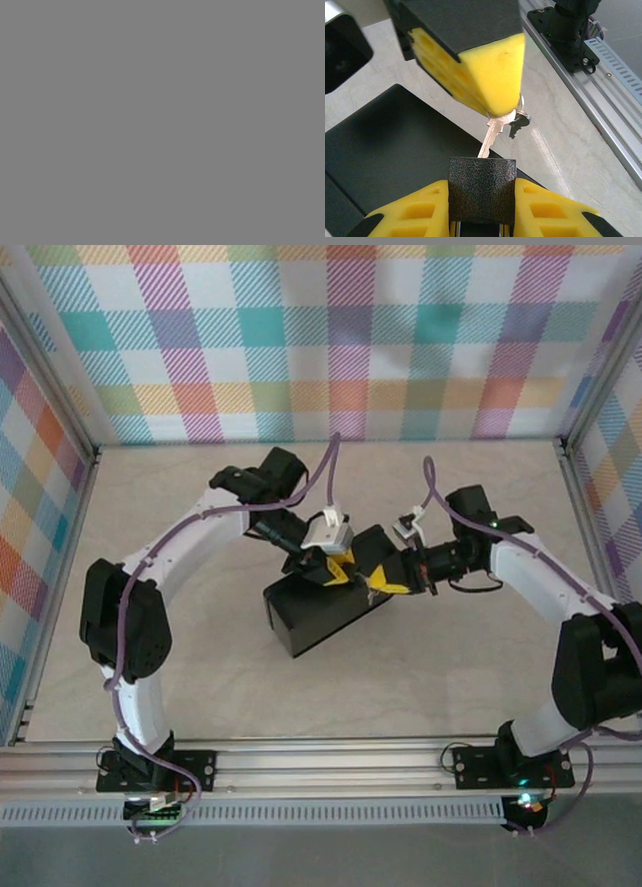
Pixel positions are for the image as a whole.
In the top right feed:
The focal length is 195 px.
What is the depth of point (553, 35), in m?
0.410
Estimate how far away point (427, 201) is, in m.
0.071
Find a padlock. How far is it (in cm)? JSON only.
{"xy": [481, 190], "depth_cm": 8.5}
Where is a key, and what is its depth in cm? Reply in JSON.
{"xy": [492, 132], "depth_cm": 9.9}
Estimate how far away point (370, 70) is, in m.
0.389
